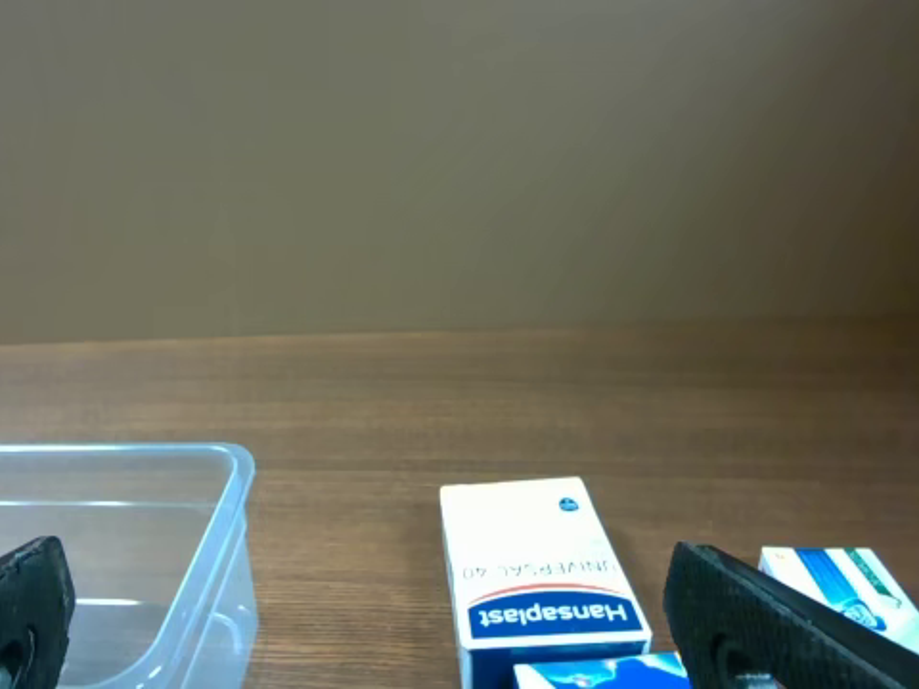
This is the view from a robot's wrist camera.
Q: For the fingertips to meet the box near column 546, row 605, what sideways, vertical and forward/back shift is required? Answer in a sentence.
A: It needs 7.1 cm right, 14.8 cm down and 12.9 cm forward.
